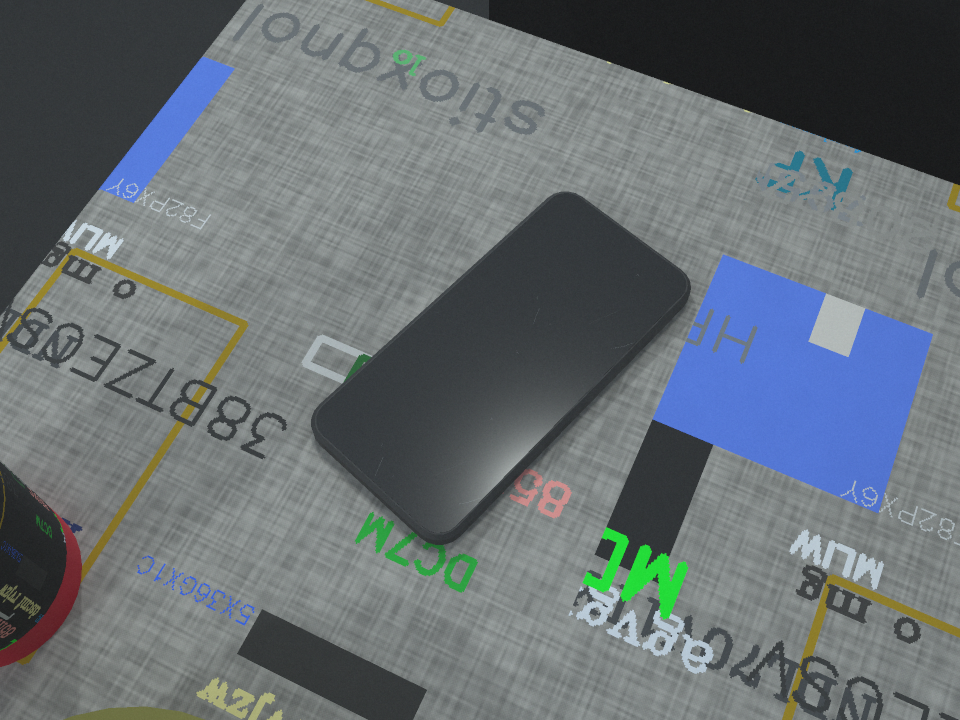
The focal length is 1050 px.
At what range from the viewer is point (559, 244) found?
1.308 ft

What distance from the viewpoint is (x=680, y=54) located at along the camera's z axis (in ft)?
2.559

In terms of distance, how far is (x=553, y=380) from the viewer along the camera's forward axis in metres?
0.372

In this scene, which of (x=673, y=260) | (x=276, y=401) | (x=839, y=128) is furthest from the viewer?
(x=839, y=128)

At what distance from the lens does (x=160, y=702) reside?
0.329m

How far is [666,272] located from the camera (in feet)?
1.290

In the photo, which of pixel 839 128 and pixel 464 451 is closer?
pixel 464 451

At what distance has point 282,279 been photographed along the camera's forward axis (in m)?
0.400

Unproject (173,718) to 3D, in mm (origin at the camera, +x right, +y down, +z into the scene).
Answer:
(-82, 96, 281)

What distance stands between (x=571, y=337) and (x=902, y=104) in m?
0.467

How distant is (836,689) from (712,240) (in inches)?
6.73

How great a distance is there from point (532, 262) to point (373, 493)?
106 mm

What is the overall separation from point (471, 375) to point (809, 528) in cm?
12.7

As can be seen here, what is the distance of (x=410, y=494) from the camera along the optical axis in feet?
1.156

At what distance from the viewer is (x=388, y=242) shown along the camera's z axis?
0.408 m

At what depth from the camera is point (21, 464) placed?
365mm

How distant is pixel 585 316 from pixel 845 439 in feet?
0.334

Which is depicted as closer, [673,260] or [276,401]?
[276,401]

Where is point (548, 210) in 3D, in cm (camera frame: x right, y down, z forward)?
(2.6, -5.8, 40.6)

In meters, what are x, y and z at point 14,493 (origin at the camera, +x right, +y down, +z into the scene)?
(-0.133, 0.038, 0.300)

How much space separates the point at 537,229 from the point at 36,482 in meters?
0.202

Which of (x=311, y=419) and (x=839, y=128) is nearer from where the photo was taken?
(x=311, y=419)

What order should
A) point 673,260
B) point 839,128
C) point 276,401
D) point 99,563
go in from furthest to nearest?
1. point 839,128
2. point 673,260
3. point 276,401
4. point 99,563
